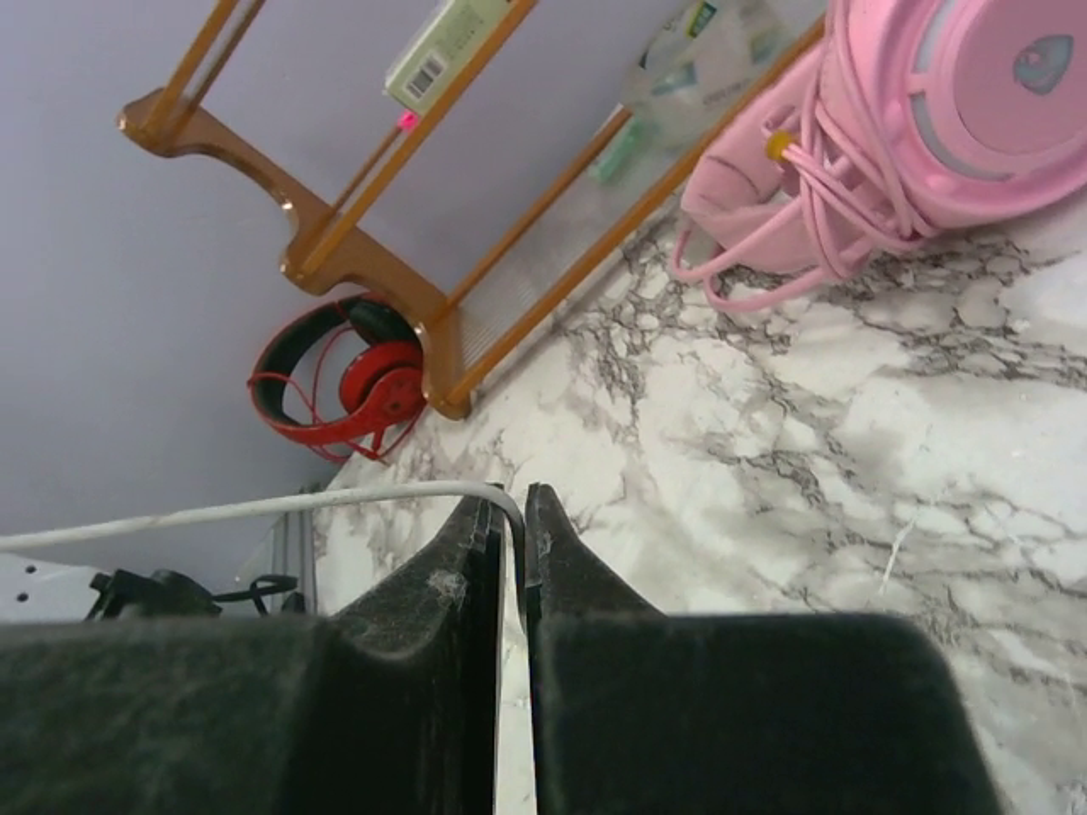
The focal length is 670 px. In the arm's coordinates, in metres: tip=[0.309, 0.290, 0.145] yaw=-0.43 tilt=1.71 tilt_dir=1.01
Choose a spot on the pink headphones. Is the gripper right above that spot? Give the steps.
Pink headphones: pixel (934, 114)
Going straight down, the gripper lands at: (823, 708)
Gap right in the picture ≈ 0.127 m
Gap up in the picture ≈ 0.121 m
Picture right, in the arm's axes = (cos(yaw), sin(yaw)) = (cos(-0.43), sin(-0.43)) = (0.909, -0.417)
Picture up, in the arm's axes = (-sin(yaw), cos(yaw)) = (0.417, 0.909)
Move = gap right · picture right + gap up · picture up = 0.127 · (0.909, -0.417) + 0.121 · (0.417, 0.909) = (0.166, 0.057) m
Goal = tip + move = (0.309, 0.290) + (0.166, 0.057) = (0.475, 0.347) m
Length of the move = √(0.166² + 0.057²) = 0.176 m
Lined up (within 0.02 m)? 0.176 ≥ 0.02, so no
